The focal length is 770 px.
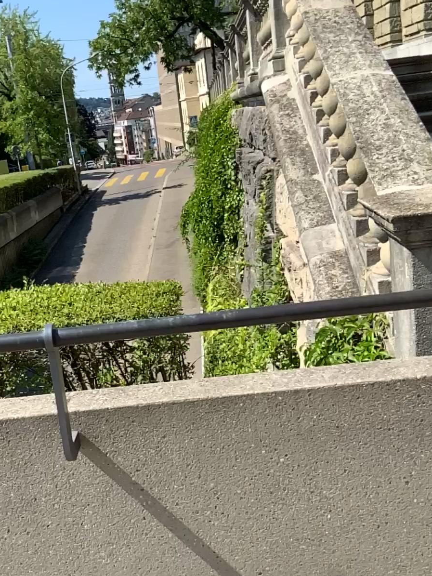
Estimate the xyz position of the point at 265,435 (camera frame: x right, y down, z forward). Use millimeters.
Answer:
(143, 428, 2228)

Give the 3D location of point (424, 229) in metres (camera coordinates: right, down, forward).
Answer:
(0.80, -0.22, 3.00)

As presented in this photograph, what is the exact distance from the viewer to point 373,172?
3548 mm

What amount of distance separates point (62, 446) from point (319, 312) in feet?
2.80

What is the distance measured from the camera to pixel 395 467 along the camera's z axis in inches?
89.2

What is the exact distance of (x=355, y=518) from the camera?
2.30m

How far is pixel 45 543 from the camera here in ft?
7.48

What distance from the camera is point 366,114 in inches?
150

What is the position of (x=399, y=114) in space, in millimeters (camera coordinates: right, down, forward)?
(885, -842, 3789)

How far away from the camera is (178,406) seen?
2.19m

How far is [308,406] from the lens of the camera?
2.21 metres

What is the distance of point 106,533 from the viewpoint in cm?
228

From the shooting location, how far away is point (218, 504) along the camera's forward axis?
7.44 ft
